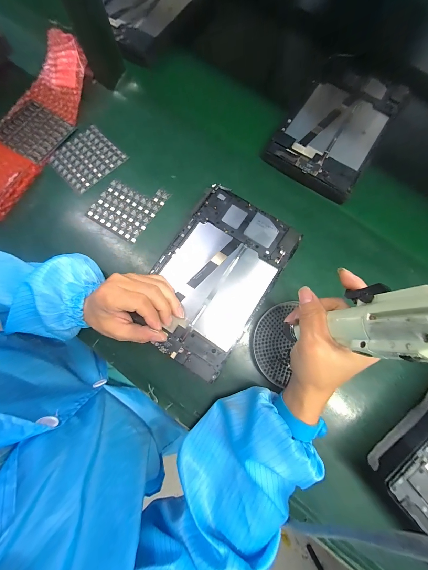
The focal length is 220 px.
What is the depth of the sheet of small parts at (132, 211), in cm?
35.7
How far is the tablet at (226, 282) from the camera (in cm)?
31.0
